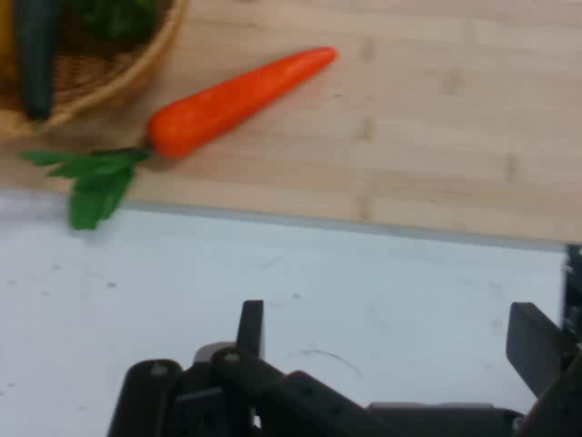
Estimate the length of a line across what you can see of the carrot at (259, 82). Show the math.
Real span ≈ 15.7 cm
Edges: (153, 143), (319, 48)
Span in the image = sqrt((319 - 153)^2 + (143 - 48)^2) = 191 px
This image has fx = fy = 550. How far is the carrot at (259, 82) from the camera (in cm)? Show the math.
Distance = focal length * real span / span in the image = 550 * 15.7 / 191 = 45.2 cm
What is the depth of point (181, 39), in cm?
46.8
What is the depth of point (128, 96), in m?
0.432
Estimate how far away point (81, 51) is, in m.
0.452
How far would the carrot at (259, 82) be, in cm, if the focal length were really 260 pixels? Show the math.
Distance = focal length * real span / span in the image = 260 * 15.7 / 191 = 21.4 cm
